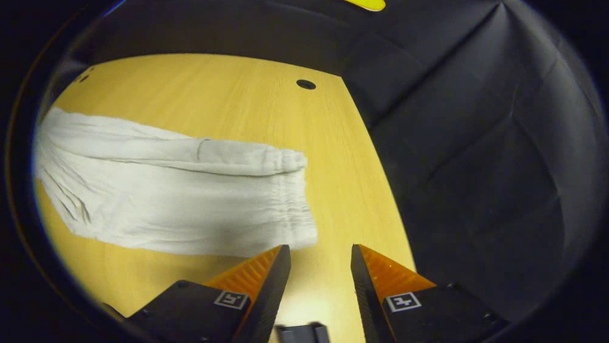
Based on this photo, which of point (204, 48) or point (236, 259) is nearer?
point (236, 259)

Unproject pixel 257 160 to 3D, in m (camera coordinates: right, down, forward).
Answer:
(-0.068, -0.017, 0.272)

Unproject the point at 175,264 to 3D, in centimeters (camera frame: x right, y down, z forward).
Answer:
(-15.7, 12.6, 16.8)

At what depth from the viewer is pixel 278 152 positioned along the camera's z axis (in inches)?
11.46

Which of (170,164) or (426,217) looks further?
(426,217)

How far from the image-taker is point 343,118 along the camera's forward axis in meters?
0.431

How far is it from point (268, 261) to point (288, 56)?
1.939ft

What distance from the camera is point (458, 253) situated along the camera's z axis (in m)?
0.372

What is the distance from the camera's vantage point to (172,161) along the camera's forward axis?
0.767ft

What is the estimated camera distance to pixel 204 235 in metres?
0.196

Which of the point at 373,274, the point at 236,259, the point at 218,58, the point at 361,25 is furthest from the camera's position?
the point at 218,58

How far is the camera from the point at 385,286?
8.0cm

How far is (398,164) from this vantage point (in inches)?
25.01

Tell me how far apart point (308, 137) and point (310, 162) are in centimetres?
6.6

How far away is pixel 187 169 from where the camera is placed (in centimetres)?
23.5

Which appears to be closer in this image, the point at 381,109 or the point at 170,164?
the point at 170,164

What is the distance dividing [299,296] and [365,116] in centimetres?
64.1

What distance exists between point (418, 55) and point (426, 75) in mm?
76

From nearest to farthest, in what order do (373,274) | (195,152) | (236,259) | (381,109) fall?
1. (373,274)
2. (236,259)
3. (195,152)
4. (381,109)

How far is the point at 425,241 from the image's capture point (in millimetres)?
497

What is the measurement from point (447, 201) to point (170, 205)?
666mm

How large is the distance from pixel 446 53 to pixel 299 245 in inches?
27.01

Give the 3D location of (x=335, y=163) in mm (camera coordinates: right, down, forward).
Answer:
(53, -16, 331)
